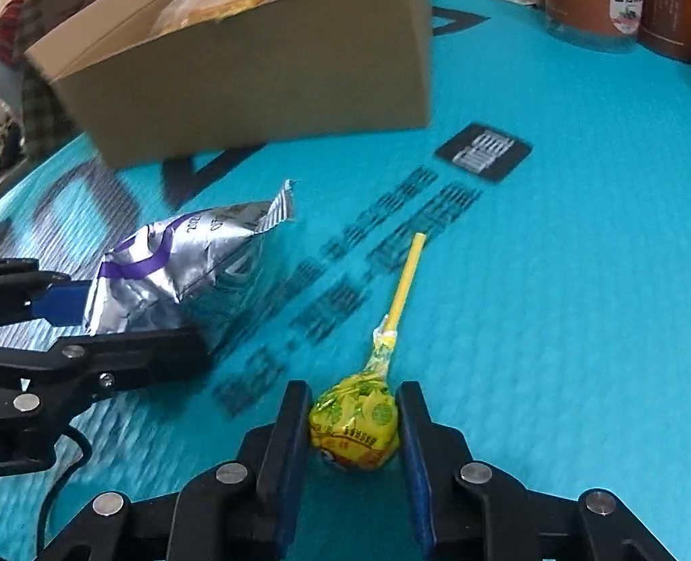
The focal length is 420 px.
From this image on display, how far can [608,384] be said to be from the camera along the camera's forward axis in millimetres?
113

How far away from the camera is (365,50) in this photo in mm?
172

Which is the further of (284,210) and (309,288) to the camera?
(309,288)

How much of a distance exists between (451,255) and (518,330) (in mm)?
41

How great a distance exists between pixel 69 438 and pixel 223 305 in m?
0.10

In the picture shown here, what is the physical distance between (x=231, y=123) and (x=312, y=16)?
0.274 ft

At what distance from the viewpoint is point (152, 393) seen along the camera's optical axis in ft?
0.49

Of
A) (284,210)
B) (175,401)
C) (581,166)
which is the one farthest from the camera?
(581,166)

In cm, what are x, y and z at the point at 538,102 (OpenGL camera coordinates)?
(11.1, 10.4, -20.6)

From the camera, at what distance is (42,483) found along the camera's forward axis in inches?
5.21

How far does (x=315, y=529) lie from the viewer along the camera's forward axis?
10.9 cm

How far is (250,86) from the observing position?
0.639ft

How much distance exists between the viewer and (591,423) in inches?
4.23

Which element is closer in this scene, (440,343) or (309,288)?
(440,343)

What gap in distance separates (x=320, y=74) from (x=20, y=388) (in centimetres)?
18.1

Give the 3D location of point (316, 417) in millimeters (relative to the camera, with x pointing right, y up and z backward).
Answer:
(-8, -37, -107)

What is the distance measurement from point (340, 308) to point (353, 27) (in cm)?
12.5

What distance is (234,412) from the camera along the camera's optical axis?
13.8 centimetres

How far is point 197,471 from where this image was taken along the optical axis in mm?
127

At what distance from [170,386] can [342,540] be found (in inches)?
3.45

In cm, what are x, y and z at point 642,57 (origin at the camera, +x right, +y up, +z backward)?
(23.0, 17.5, -22.7)

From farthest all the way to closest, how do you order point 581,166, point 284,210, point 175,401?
point 581,166 > point 175,401 > point 284,210
